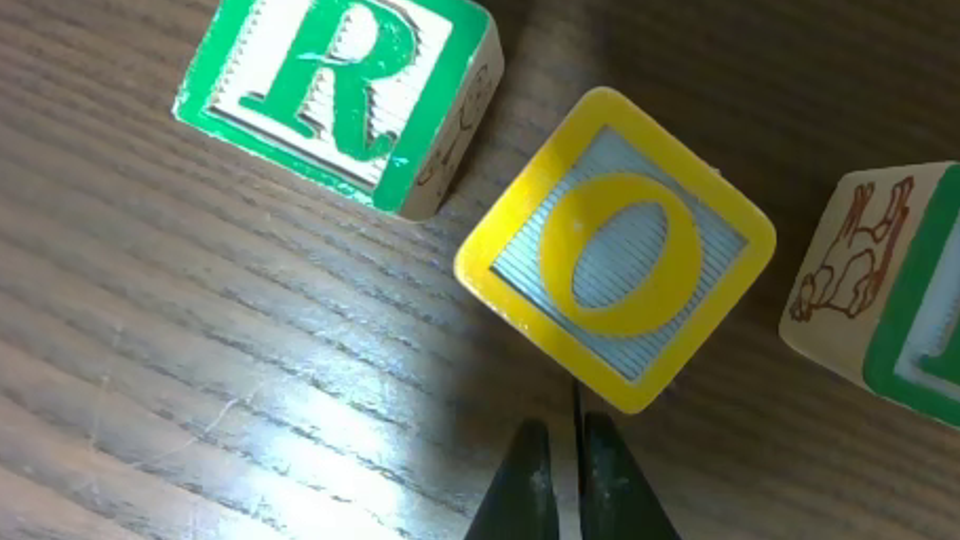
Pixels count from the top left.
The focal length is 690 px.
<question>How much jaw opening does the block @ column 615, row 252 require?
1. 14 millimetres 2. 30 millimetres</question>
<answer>2</answer>
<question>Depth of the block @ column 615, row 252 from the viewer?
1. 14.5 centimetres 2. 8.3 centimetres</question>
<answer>2</answer>
